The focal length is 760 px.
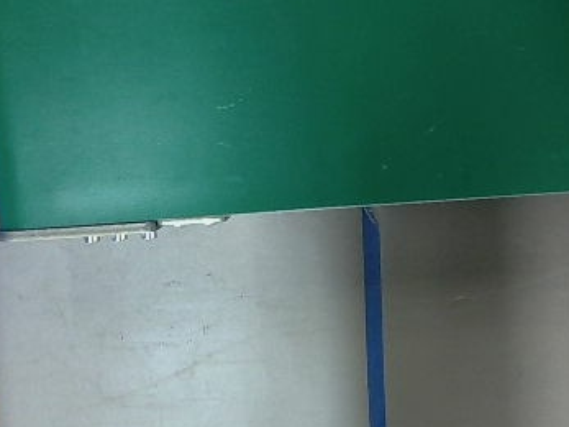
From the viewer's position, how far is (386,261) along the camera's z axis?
1.444 feet

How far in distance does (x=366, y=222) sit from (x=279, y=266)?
0.187 feet

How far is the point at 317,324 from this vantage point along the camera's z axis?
0.45 m

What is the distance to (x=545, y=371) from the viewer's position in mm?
444

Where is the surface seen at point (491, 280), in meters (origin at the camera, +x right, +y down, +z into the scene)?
(0.121, 0.039, 0.438)

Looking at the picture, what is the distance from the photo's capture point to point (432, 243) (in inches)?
17.20

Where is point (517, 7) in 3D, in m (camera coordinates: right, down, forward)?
(0.109, -0.096, 0.350)

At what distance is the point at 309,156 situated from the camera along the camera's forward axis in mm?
364

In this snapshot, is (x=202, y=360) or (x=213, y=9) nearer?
(x=213, y=9)

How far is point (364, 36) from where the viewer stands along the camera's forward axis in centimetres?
35.6

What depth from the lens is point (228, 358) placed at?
453 millimetres

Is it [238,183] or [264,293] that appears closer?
[238,183]

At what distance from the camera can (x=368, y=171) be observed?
1.191 ft

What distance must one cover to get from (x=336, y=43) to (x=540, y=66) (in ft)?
0.32

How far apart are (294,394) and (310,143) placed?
0.17 metres

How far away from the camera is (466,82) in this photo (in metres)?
0.36

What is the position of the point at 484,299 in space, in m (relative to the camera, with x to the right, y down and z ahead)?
(0.118, 0.051, 0.440)

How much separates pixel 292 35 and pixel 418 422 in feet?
0.80

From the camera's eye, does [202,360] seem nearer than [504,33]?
No

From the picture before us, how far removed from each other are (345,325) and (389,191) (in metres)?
0.12

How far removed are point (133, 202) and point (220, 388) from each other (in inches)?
5.62
